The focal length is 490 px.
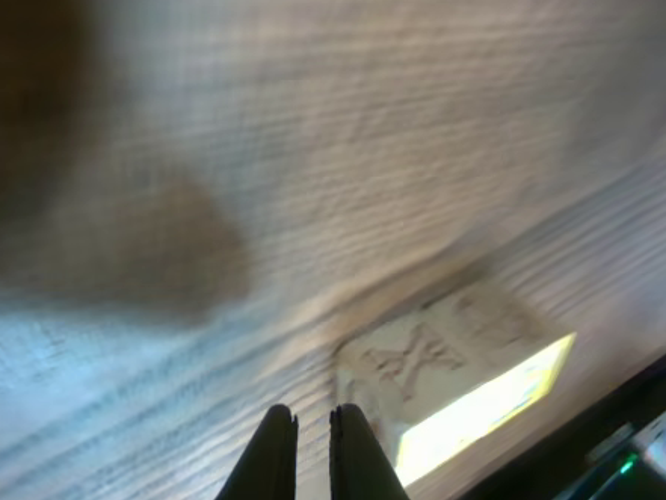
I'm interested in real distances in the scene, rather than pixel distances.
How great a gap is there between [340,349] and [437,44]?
7.8cm

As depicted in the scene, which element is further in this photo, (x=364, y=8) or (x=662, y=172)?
(x=662, y=172)

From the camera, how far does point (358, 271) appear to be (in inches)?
4.70

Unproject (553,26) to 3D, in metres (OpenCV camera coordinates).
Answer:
(0.049, -0.050, 0.112)

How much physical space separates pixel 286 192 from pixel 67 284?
0.04m

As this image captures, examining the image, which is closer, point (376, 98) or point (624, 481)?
point (376, 98)

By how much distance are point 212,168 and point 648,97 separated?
14.1cm

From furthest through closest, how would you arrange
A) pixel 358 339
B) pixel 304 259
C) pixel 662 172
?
pixel 662 172, pixel 358 339, pixel 304 259

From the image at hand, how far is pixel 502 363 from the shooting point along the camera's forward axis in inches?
5.08

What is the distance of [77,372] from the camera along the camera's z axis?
0.291 feet

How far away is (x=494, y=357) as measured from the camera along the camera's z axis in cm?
13.1

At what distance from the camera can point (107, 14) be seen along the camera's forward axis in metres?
0.06

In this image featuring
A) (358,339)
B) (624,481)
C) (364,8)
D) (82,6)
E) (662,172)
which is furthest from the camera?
(624,481)

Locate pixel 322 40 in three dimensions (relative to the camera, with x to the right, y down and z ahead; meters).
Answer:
(-0.002, -0.035, 0.082)

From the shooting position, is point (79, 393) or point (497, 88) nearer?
point (79, 393)

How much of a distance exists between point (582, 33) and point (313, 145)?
7.6 centimetres

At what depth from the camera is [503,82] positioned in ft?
0.37

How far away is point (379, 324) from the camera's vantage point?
0.14 m

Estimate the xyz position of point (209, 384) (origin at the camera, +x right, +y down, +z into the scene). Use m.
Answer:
(-0.029, 0.031, 0.111)

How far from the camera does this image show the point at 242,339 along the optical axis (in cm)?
10.9

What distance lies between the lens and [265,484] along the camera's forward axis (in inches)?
2.51

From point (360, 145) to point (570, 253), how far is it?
0.390 ft

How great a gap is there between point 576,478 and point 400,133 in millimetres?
283
